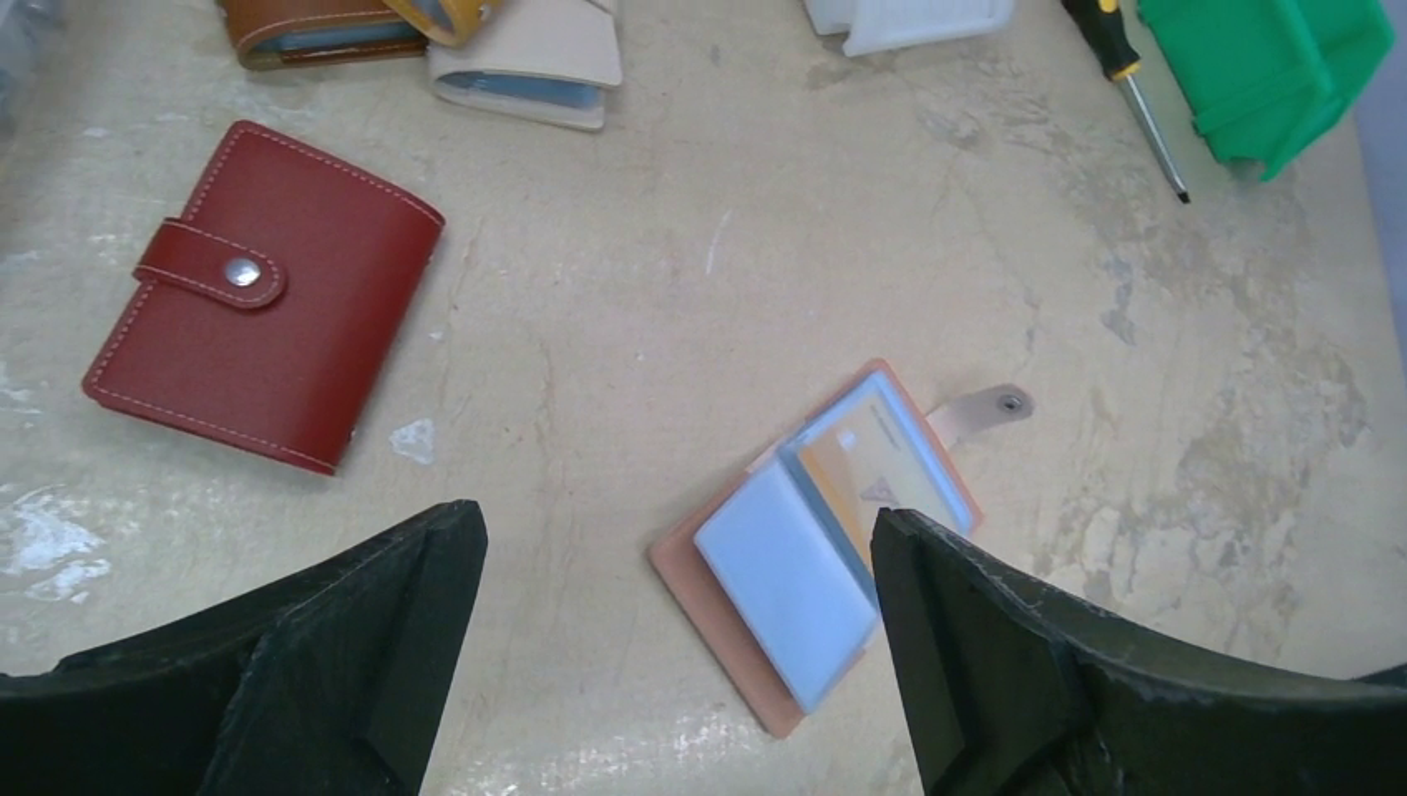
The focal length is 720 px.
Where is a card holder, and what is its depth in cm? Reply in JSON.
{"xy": [251, 339], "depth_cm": 23.1}
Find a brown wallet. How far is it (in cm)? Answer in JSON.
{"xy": [324, 37], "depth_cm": 26.7}
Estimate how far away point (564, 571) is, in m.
0.287
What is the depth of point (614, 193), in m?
0.320
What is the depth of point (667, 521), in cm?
30.9
